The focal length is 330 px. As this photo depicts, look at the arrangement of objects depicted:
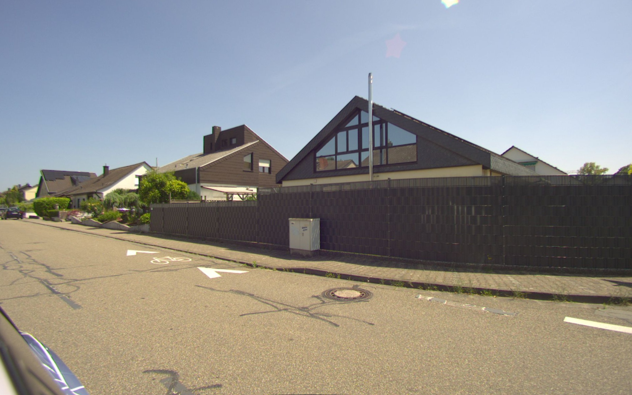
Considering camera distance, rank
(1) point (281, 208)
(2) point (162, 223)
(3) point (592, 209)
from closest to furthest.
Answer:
1. (3) point (592, 209)
2. (1) point (281, 208)
3. (2) point (162, 223)

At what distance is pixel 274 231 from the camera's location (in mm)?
10612

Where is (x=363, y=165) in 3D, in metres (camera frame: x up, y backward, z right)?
(1.51, -16.40, 2.63)

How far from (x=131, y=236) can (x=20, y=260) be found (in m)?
6.66

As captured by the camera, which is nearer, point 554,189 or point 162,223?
point 554,189

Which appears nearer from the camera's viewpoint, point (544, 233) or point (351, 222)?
point (544, 233)

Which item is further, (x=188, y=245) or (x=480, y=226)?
(x=188, y=245)

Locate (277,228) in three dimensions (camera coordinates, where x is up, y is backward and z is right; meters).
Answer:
(-1.00, -10.47, -1.06)

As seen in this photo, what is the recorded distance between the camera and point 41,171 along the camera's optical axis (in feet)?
243

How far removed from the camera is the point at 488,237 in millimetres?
6799

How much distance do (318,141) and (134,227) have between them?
11.5 metres

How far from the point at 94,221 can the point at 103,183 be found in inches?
808

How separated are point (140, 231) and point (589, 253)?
17946mm

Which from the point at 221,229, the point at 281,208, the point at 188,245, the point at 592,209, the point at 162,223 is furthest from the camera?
the point at 162,223

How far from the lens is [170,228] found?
15646mm

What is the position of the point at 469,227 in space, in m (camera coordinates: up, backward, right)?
(-0.63, -6.91, 3.34)

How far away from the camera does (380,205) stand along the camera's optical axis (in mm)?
8014

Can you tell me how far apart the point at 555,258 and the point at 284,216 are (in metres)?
6.82

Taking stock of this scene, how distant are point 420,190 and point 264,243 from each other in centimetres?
554

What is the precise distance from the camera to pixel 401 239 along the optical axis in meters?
7.57

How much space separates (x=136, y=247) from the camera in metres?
11.0

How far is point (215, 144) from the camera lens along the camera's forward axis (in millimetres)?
30175

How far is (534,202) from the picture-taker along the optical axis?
6.65 m
